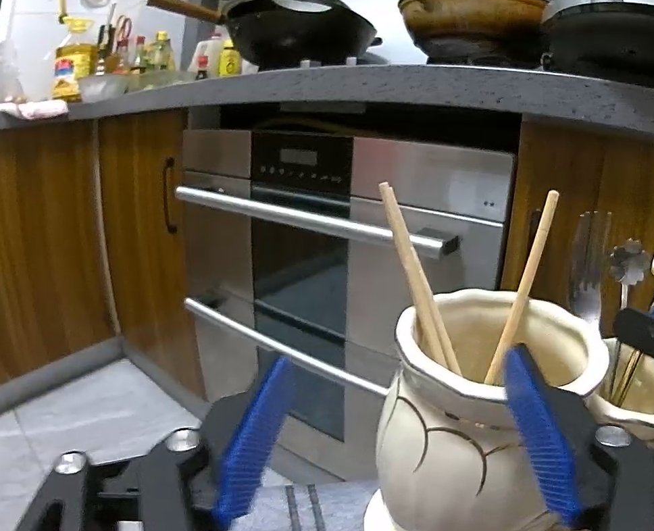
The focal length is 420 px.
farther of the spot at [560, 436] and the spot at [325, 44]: The spot at [325, 44]
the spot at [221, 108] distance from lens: 77.9 centimeters
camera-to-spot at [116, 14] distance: 122.3 centimeters
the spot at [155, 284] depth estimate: 92.2 centimeters
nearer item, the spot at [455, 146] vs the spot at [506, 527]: The spot at [506, 527]
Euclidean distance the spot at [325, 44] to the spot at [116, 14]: 100.1 centimeters
